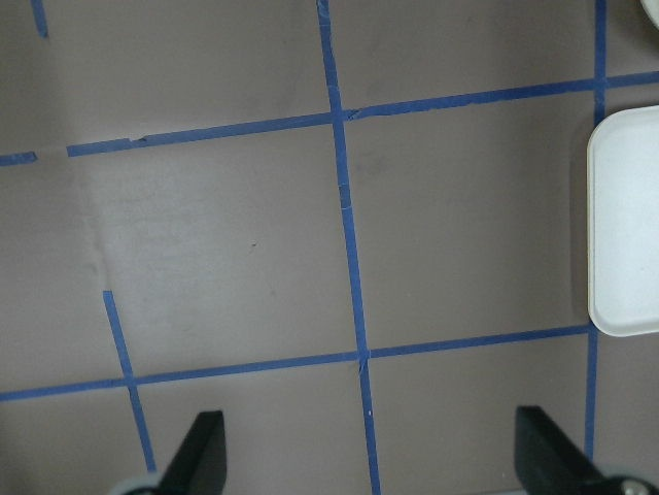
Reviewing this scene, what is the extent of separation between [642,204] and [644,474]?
12.72 inches

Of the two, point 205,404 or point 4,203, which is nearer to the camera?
point 4,203

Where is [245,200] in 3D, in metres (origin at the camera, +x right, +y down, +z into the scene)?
(-0.082, -0.045, 0.457)

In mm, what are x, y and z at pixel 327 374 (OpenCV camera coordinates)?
(-4, 135, 508)

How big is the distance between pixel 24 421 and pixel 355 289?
390 millimetres

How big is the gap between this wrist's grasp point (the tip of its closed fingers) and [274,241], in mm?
322

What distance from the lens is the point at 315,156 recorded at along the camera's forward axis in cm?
44.7

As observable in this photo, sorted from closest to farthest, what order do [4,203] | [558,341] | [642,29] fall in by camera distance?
[642,29] → [4,203] → [558,341]

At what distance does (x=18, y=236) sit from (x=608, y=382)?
0.625 metres

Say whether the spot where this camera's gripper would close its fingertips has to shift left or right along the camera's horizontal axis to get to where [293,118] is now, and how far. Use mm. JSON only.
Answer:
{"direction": "left", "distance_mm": 46}

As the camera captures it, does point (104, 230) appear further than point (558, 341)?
No

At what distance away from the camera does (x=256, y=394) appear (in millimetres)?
514

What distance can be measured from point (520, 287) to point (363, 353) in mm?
173

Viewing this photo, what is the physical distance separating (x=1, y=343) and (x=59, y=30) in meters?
0.317

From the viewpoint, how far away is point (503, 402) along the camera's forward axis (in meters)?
0.521

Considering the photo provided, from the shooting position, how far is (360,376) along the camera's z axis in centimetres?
51.0

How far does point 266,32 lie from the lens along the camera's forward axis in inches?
16.43

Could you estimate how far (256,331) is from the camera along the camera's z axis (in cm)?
49.3

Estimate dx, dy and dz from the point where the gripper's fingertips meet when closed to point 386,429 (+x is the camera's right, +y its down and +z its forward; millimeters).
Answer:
(49, 143, 368)

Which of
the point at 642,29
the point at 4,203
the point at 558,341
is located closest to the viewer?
the point at 642,29

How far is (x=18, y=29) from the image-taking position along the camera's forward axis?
1.352 feet

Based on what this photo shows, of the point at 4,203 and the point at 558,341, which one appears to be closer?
the point at 4,203

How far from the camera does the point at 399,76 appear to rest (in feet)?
1.408

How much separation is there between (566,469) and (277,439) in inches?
18.19

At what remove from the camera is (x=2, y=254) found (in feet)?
1.530

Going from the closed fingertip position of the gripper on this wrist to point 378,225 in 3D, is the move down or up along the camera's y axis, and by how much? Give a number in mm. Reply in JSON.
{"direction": "up", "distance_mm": 79}

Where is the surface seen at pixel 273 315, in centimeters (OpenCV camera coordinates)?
(-5.9, 6.9, 48.9)
